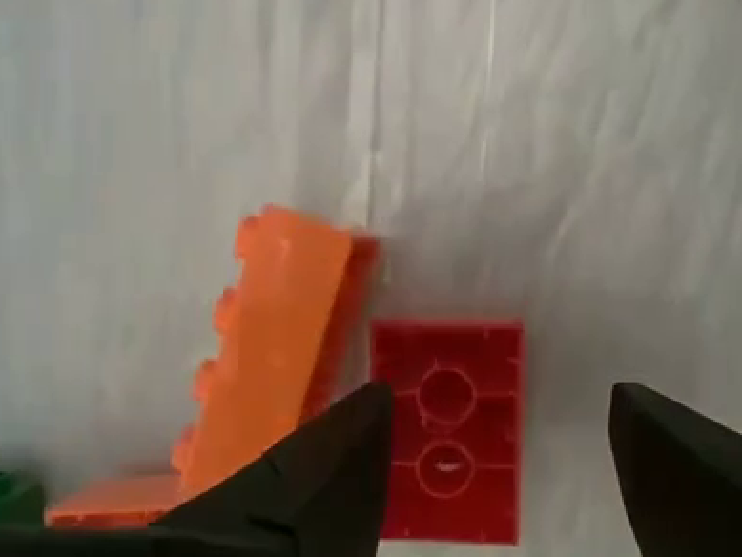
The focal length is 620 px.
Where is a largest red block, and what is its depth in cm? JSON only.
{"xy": [449, 365], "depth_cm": 13.0}
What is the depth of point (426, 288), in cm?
15.6
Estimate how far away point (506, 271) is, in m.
0.15
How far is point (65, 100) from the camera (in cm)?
15.8
